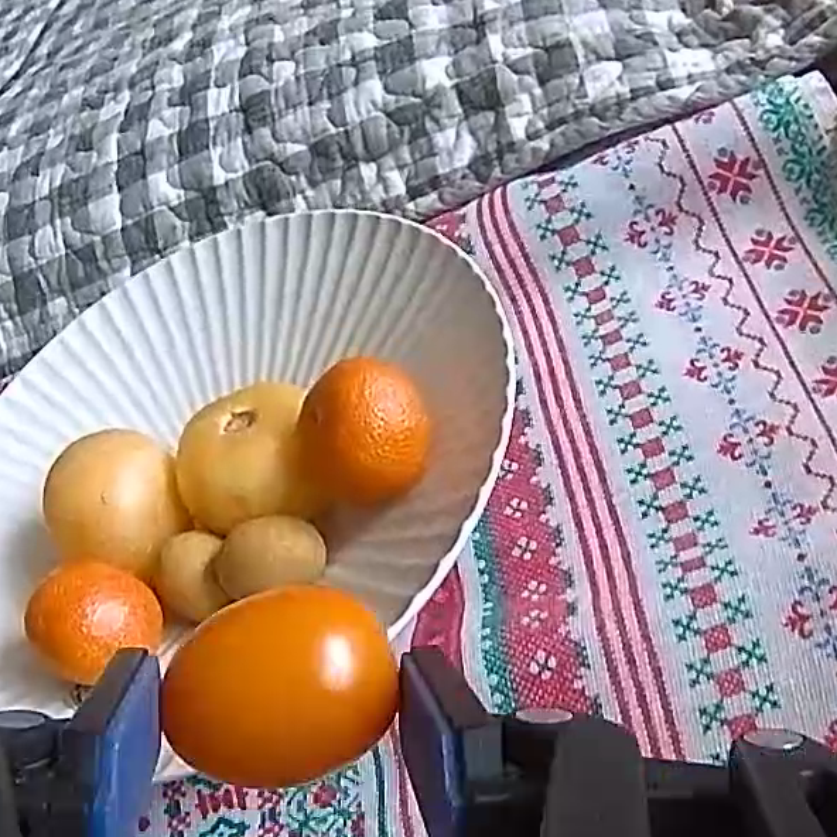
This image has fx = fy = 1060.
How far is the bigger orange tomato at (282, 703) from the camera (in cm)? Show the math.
True size ~ 2.6 cm
Endpoints: (241, 603), (314, 778)
Apparent size = sqrt((314 - 241)**2 + (778 - 603)**2) = 190 px
Distance = focal length * true size / apparent size = 1060 * 2.6 / 190 = 14.5 cm
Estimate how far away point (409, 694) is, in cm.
12.9
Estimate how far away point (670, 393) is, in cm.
28.1
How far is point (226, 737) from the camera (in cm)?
13.5
